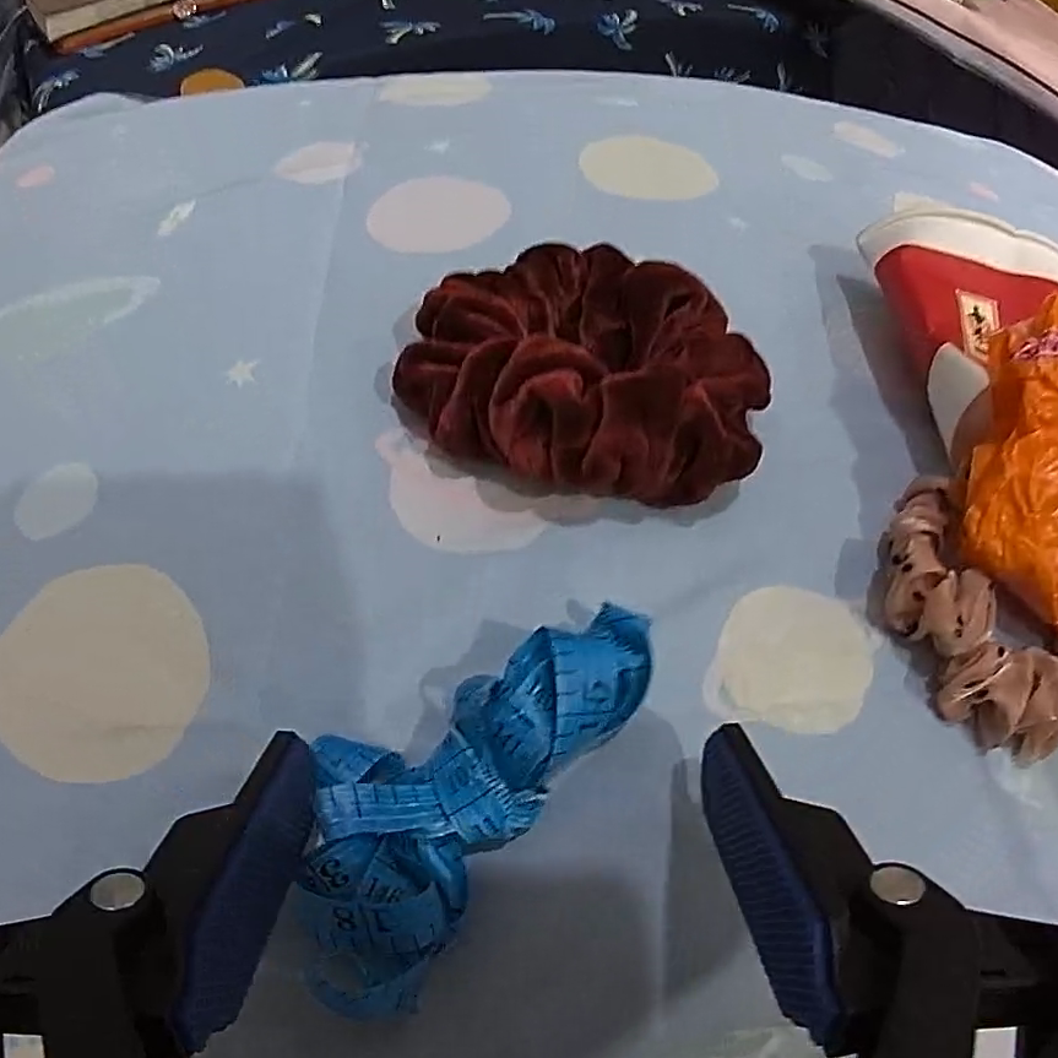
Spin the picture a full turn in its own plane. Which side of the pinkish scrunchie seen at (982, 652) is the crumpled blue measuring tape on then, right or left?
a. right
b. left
b. left
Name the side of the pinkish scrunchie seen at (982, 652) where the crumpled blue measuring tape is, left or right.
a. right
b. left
b. left
